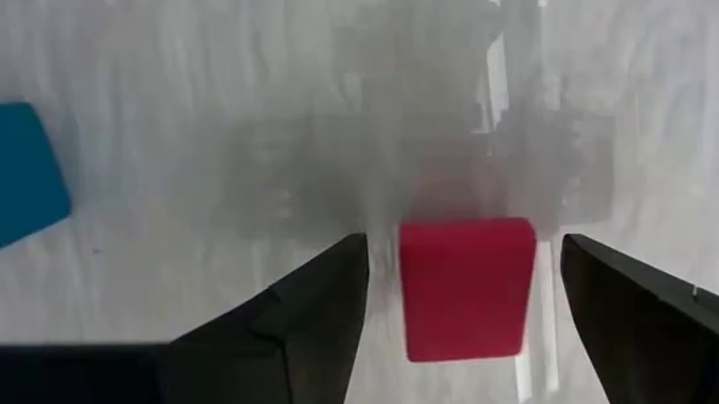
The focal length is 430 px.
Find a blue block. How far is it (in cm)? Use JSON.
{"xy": [27, 194], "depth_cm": 10.0}
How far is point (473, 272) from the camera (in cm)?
10.3
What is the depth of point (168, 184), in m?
0.115
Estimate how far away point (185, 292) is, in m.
0.124
